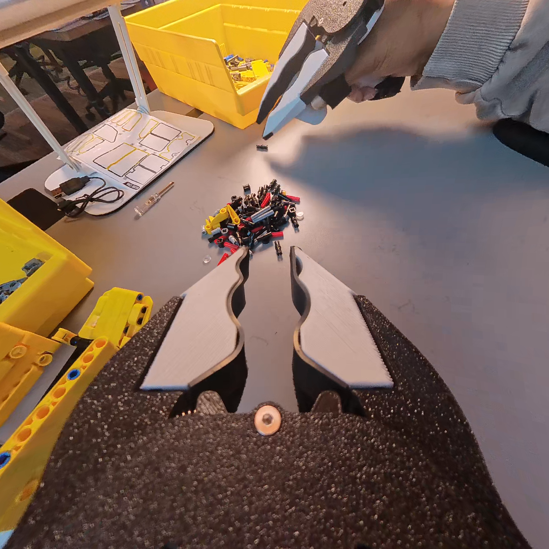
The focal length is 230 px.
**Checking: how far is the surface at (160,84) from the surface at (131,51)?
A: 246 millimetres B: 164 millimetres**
B

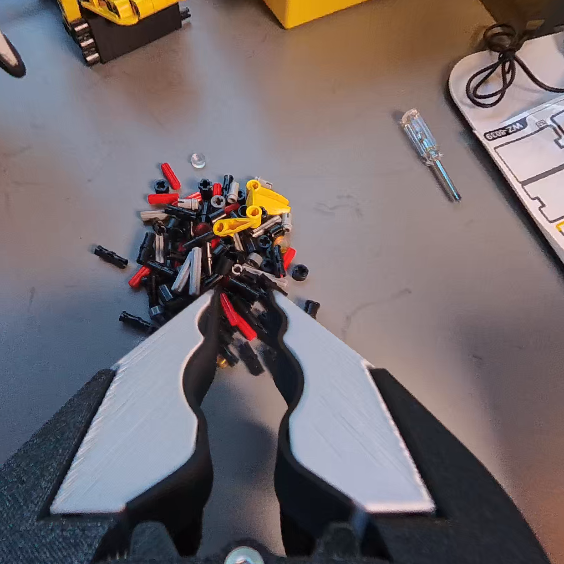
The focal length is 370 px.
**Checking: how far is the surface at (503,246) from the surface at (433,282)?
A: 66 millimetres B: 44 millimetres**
B

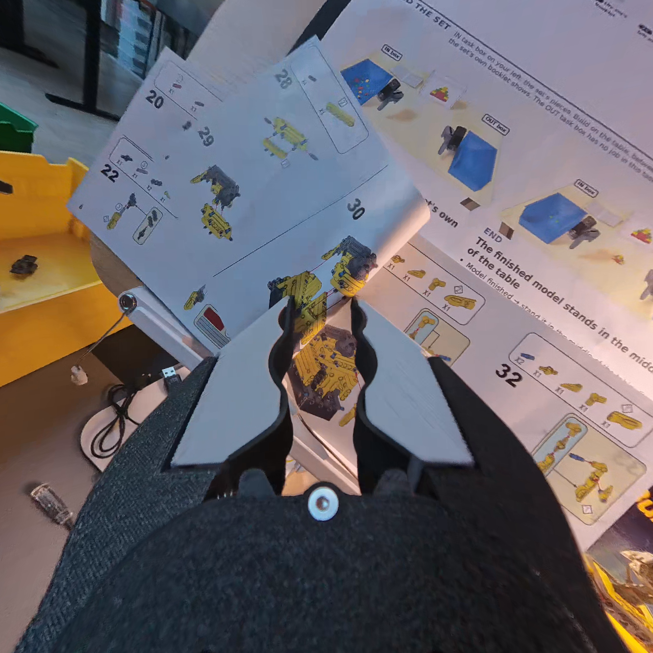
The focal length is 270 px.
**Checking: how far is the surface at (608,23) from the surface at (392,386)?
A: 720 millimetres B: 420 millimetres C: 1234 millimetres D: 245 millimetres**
D

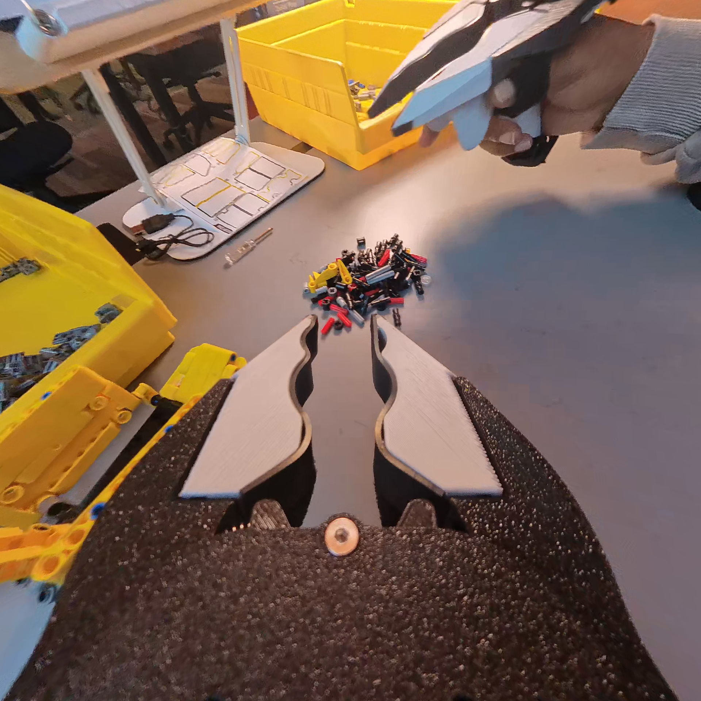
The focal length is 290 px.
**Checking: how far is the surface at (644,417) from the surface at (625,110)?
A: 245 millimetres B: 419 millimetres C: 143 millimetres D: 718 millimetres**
A

